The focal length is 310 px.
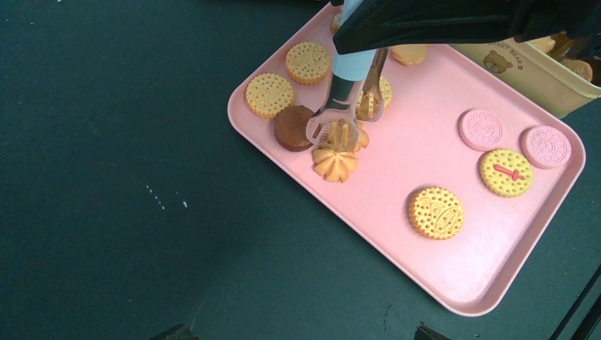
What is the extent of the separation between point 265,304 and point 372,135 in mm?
186

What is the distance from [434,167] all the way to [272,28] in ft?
0.76

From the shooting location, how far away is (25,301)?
26.3cm

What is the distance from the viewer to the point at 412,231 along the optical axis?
280mm

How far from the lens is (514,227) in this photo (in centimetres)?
28.3

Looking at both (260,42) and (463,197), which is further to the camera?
(260,42)

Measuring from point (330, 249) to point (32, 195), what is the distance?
285mm

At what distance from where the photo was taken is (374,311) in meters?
0.26

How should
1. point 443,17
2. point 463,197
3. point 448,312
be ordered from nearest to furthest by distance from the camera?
point 443,17 → point 448,312 → point 463,197

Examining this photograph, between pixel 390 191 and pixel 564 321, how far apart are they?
0.600 ft

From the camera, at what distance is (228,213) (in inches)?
11.25

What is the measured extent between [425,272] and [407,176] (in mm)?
89

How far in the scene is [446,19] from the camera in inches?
4.89

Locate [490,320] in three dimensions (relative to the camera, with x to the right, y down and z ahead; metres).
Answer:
(0.161, 0.127, 0.262)

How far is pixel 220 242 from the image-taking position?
278 mm

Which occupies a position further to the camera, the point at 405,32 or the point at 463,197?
the point at 463,197

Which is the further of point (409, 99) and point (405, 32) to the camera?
point (409, 99)

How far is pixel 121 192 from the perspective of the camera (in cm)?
29.1

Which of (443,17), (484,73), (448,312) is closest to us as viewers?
(443,17)

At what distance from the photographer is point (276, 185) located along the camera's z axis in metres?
0.29

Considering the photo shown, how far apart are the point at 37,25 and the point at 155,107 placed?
0.591ft

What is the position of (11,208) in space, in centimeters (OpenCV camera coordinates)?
(-27.3, 3.4, 28.6)

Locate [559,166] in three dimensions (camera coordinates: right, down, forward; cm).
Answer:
(24.9, -0.6, 29.6)
